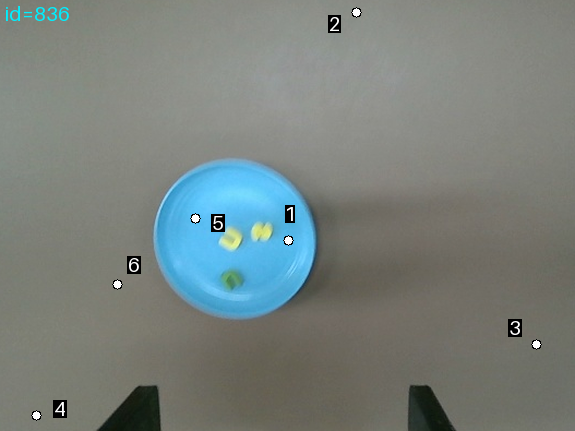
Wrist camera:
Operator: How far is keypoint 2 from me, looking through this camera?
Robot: Around 0.485 metres
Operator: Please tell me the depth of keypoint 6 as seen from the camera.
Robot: Around 0.575 metres
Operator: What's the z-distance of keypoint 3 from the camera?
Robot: Around 0.539 metres
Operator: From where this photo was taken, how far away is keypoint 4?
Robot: Around 0.627 metres
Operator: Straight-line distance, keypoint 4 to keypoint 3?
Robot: Around 0.720 metres
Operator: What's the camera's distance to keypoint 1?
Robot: Around 0.534 metres
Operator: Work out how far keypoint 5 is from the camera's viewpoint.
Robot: Around 0.541 metres
